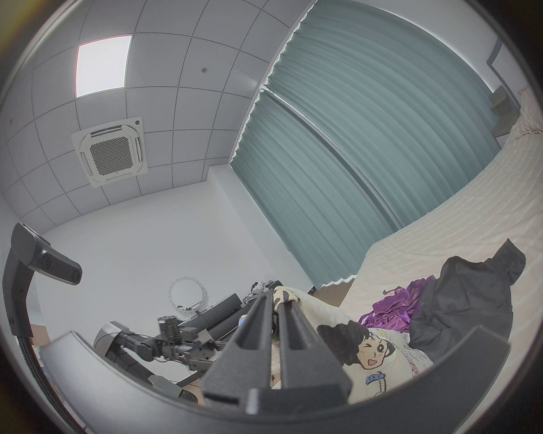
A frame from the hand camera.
Estimate the real-world distance between pixel (390, 151) and pixel (289, 249). Roughly is fine.

Around 2.0 m.

Estimate the real-world distance between pixel (144, 193) and pixel (270, 173). Roughly is fine.

Around 2.3 m.

Estimate the real-world distance between pixel (277, 243) and pixel (166, 248). Roughly is fine.

Around 1.8 m.

